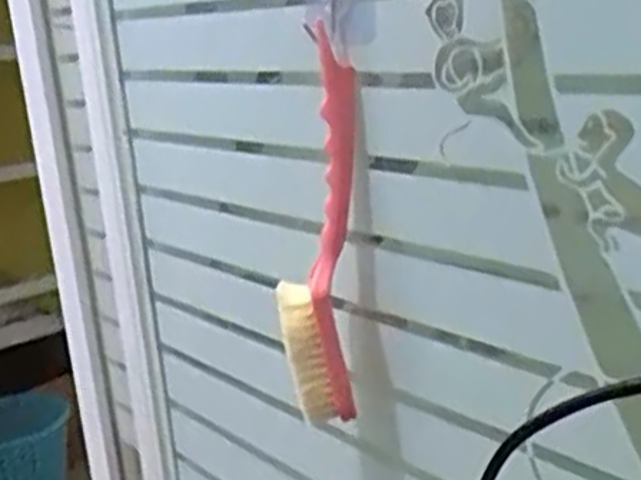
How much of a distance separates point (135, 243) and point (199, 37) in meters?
0.196

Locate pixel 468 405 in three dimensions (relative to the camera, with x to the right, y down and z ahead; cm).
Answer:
(7.5, 8.3, 46.3)

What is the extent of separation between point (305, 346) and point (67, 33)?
470mm

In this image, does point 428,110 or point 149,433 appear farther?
point 149,433

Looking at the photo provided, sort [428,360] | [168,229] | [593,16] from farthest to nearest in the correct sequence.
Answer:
[168,229] → [428,360] → [593,16]

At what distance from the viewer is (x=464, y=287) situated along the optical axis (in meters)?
0.444

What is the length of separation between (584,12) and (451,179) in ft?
0.361

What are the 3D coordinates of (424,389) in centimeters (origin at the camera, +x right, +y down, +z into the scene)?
(5.5, 7.9, 48.7)

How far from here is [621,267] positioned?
374 millimetres

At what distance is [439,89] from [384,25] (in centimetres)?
4.5

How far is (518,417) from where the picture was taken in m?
0.436

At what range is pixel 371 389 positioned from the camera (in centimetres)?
52.3

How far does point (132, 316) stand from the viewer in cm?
75.0

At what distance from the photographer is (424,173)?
0.454 meters

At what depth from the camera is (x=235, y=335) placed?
0.637 m

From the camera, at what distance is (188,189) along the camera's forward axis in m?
0.645

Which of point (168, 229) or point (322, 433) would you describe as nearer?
point (322, 433)

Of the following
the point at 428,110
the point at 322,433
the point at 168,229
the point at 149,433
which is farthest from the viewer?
the point at 149,433

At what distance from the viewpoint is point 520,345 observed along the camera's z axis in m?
0.422

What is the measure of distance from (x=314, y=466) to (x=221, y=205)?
181 millimetres

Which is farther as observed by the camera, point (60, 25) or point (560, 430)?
point (60, 25)

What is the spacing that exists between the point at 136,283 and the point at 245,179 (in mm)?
194

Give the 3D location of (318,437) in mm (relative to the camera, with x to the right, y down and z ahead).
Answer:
(-1, 124, 574)
